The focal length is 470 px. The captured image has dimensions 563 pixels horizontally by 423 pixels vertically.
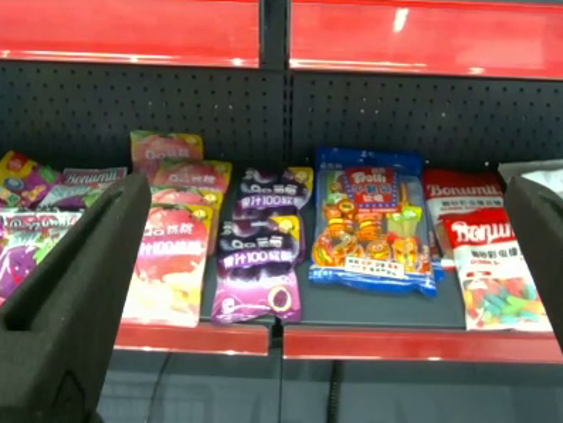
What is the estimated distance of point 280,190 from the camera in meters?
0.669

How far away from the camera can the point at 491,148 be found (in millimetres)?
712

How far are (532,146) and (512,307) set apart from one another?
0.922 ft

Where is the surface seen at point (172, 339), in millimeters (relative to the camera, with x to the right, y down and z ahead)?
(-130, 152, 559)

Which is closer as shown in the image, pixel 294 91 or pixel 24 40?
pixel 24 40

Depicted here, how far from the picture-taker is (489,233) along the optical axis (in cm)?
60.0

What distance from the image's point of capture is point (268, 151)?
0.715 metres

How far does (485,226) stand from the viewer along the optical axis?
60.4cm

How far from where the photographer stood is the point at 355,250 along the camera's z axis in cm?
59.0

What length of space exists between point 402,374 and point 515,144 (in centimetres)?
43.8

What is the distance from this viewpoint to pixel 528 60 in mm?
271

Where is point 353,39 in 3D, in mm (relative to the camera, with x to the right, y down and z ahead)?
(42, -100, 269)

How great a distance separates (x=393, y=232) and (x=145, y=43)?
0.422 meters

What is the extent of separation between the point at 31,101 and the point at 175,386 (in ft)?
1.707

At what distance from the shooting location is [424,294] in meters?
0.580

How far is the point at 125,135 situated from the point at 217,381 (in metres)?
0.446

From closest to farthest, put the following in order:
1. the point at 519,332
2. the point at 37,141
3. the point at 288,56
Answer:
the point at 288,56
the point at 519,332
the point at 37,141

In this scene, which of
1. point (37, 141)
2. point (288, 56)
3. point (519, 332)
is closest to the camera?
point (288, 56)

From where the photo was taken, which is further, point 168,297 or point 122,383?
point 122,383

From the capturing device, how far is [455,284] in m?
0.594

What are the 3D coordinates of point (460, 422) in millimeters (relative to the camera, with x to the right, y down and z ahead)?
(328, 387, 847)

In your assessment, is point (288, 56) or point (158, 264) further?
point (158, 264)

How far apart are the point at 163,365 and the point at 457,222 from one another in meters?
0.554
